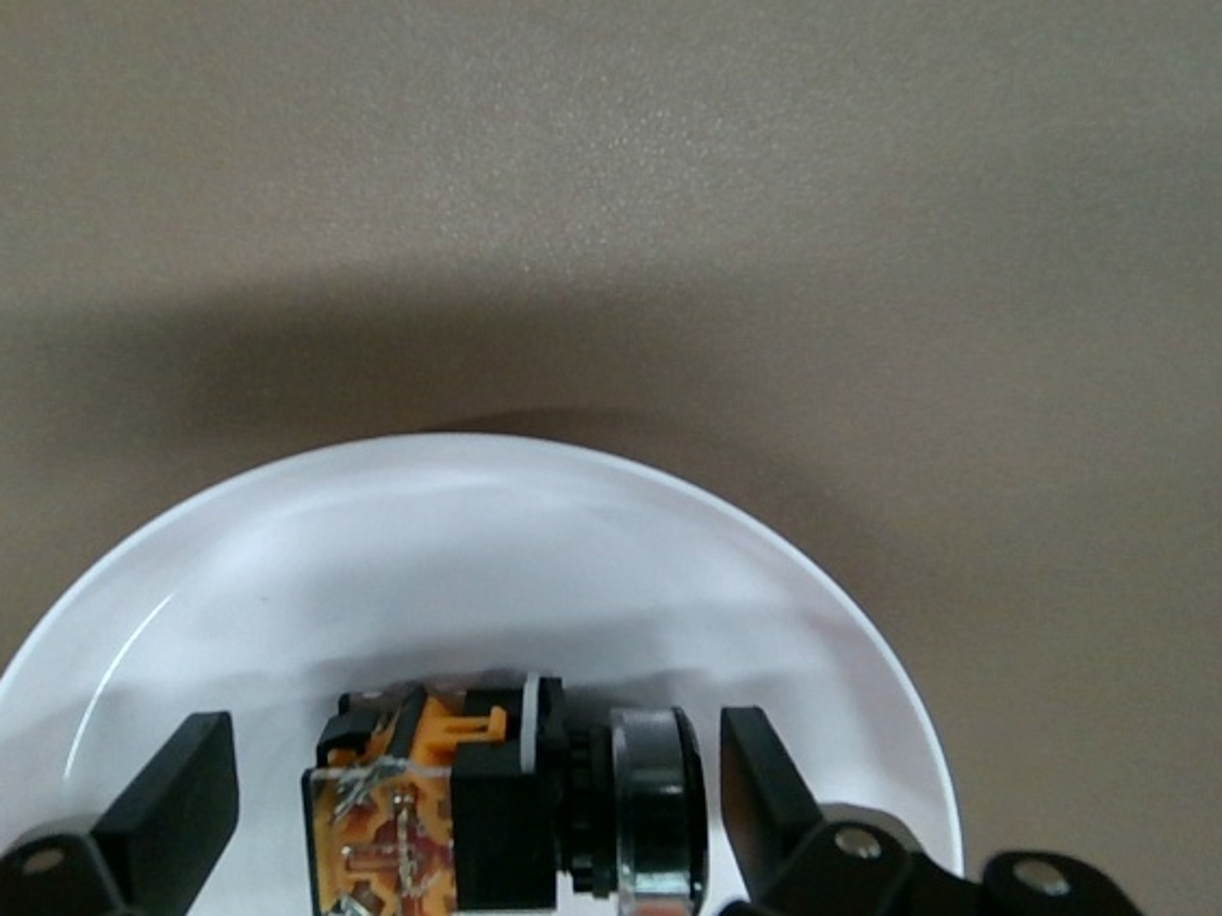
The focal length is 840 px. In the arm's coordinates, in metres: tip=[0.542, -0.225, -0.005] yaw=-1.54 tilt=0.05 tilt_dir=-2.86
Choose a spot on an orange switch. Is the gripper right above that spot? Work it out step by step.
Orange switch: pixel (485, 808)
Spot straight below the gripper: (476, 725)
Gap right in the image ≈ 0.002 m
Gap up in the image ≈ 0.001 m
Image right, in the arm's axes = (cos(yaw), sin(yaw)) = (cos(-1.54), sin(-1.54)) = (0.031, -1.000)
Image up, in the arm's axes = (-sin(yaw), cos(yaw)) = (1.000, 0.031)
Move = gap right · image right + gap up · image up = 0.002 · (0.031, -1.000) + 0.001 · (1.000, 0.031) = (0.001, -0.002) m
Goal = tip + move = (0.542, -0.225) + (0.001, -0.002) = (0.543, -0.227) m
Length of the move = √(0.001² + (-0.002)²) = 0.002 m
Lined up (within 0.02 m)? 0.002 < 0.02, so yes
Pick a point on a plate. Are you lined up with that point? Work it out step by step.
Plate: pixel (485, 548)
Spot straight below the gripper: (476, 725)
Gap right in the image ≈ 0.002 m
Gap up in the image ≈ 0.038 m
Image right, in the arm's axes = (cos(yaw), sin(yaw)) = (cos(-1.54), sin(-1.54)) = (0.031, -1.000)
Image up, in the arm's axes = (-sin(yaw), cos(yaw)) = (1.000, 0.031)
Move = gap right · image right + gap up · image up = 0.002 · (0.031, -1.000) + 0.038 · (1.000, 0.031) = (0.038, -0.001) m
Goal = tip + move = (0.542, -0.225) + (0.038, -0.001) = (0.580, -0.226) m
Length of the move = √(0.038² + (-0.001)²) = 0.038 m
Lined up (within 0.02 m)? 0.038 ≥ 0.02, so no
